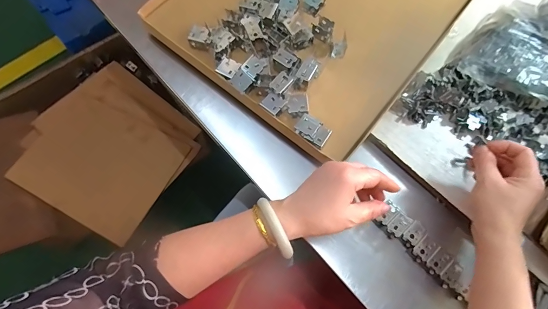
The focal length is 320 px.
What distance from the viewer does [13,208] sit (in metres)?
0.928

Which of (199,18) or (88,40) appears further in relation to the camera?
(88,40)

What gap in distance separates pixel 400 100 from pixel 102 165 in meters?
0.814

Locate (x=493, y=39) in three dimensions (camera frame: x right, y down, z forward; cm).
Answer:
(34.7, -18.2, 50.7)

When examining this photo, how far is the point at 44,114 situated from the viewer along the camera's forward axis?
98.1cm

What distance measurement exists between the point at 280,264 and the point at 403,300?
202 millimetres

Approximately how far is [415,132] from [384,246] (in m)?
0.190

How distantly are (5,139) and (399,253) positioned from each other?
3.637 ft

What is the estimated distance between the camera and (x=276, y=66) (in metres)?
0.506

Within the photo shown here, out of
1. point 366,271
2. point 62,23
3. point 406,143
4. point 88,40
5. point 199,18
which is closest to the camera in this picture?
point 366,271

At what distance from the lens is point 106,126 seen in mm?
939

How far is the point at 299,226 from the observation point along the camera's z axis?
0.337 m

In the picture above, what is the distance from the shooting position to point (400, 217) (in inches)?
17.70

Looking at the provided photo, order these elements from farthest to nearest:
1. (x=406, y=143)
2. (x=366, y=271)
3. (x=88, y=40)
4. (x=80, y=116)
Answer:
1. (x=88, y=40)
2. (x=80, y=116)
3. (x=406, y=143)
4. (x=366, y=271)

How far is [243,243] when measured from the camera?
0.340 m

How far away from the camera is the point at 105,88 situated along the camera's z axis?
96.6 centimetres

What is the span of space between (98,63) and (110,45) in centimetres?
7.6

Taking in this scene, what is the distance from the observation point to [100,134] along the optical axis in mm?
930

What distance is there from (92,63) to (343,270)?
43.05 inches

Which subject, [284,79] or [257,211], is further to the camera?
[284,79]

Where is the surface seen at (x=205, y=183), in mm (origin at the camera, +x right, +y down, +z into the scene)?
(-205, 87, 962)

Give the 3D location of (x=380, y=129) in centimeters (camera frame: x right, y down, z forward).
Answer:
(17.1, -4.0, 51.7)

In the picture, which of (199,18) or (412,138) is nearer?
(412,138)
